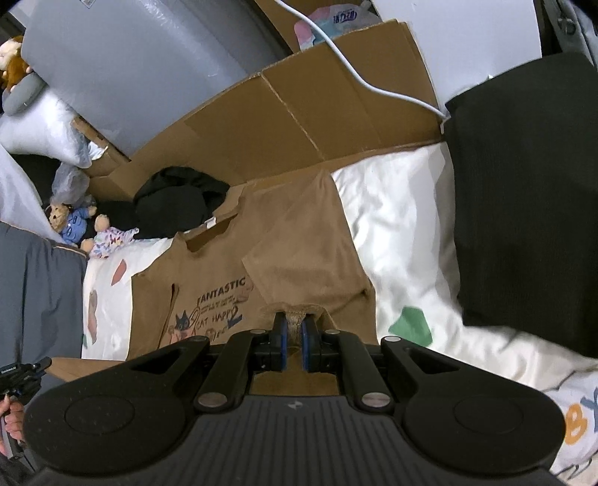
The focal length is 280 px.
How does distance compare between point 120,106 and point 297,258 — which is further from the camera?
point 120,106

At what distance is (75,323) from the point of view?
26.20 inches

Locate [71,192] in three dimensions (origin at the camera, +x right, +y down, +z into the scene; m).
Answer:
(-0.726, -0.197, 0.667)

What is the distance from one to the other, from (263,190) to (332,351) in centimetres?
49.4

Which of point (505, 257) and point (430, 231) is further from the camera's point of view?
point (430, 231)

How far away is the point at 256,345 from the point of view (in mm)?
97

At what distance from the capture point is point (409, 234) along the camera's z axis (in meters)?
0.34

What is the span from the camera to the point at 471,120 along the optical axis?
231 mm

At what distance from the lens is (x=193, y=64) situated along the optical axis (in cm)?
43.3

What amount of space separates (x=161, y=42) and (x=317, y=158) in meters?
0.41

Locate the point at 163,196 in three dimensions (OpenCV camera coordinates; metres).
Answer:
(-0.332, -0.142, 0.633)

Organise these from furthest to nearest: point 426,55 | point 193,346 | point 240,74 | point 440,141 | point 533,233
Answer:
point 240,74 > point 440,141 > point 426,55 > point 533,233 > point 193,346

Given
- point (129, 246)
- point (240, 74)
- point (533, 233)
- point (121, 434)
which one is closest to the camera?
point (121, 434)

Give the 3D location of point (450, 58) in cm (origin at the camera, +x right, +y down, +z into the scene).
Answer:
(21.4, -27.1, 27.3)

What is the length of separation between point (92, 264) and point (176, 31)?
72.8 centimetres

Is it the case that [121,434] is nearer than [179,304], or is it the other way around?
[121,434]

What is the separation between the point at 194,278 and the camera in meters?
0.53

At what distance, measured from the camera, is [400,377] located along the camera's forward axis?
0.233 ft

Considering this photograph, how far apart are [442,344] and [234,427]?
0.27 metres

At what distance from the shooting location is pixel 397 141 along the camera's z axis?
17.04 inches

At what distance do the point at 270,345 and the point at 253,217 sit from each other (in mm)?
432

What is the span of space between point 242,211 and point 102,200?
2.307 feet

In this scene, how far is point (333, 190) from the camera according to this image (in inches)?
16.61
